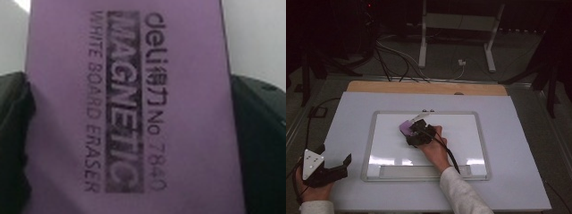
Determine the distance from the purple magnetic whiteboard eraser at column 129, row 93 to point column 199, row 97.
1.5 centimeters

distance point column 67, row 74 and point column 190, row 173
3.3 centimeters

what is distance of point column 67, row 74 to the camera
8.8 centimeters

Guess how far the purple magnetic whiteboard eraser at column 129, row 93 is from the lens.
8.7 centimeters

